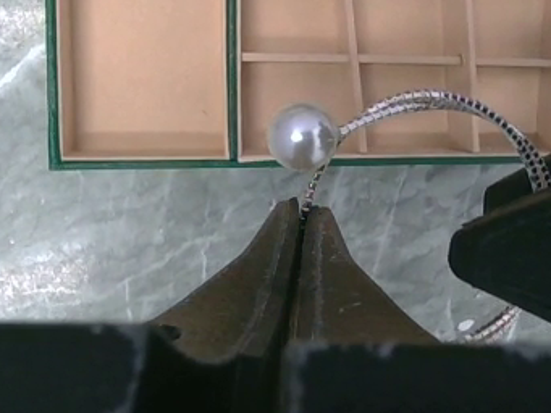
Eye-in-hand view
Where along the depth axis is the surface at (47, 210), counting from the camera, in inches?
10.5 in.
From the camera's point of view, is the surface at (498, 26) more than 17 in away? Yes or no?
No.
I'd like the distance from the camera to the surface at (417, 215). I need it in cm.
29.1 cm.
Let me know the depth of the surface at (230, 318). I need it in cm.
8.3 cm.
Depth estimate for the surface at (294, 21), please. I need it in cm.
25.7 cm.
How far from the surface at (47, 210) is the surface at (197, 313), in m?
0.199 m.
